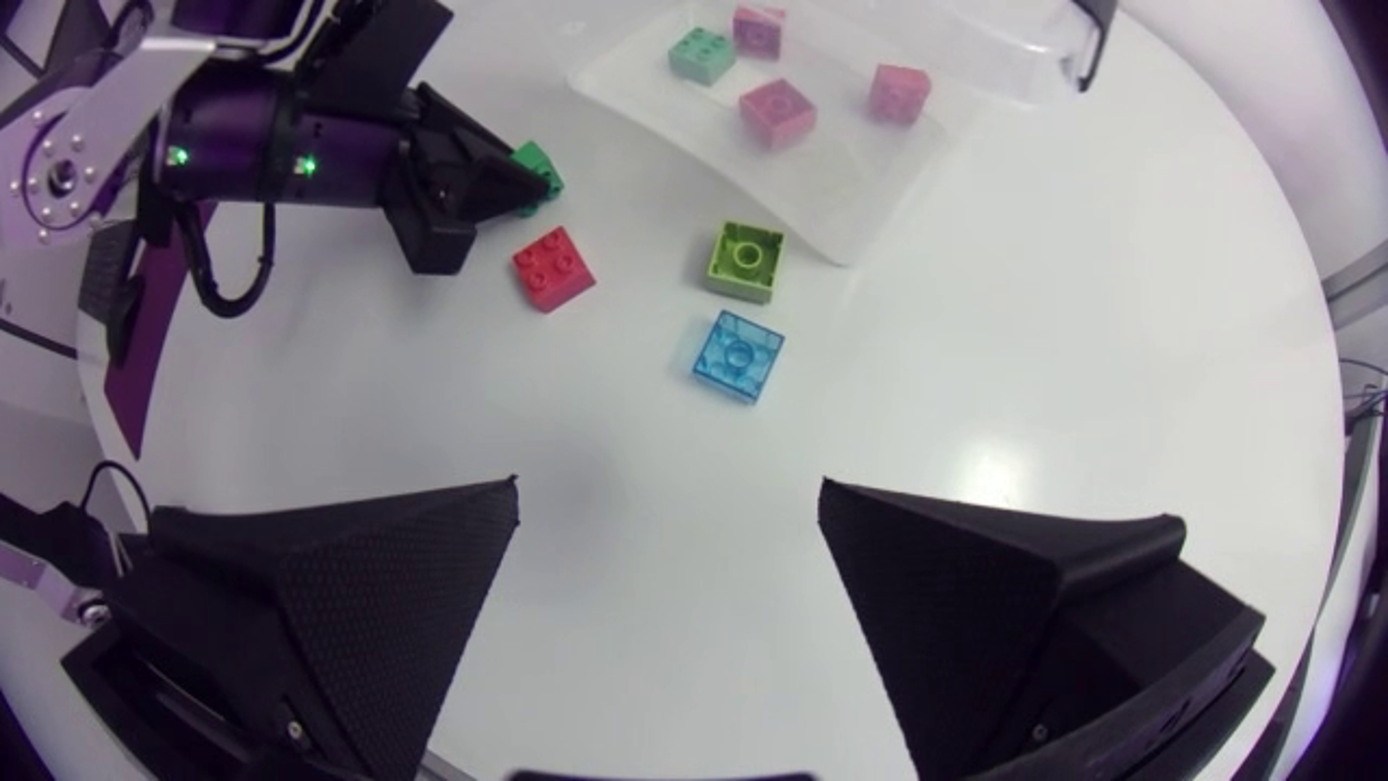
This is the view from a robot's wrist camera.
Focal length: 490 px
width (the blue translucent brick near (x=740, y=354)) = 1.3 inches.
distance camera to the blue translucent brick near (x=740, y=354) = 8.7 inches.
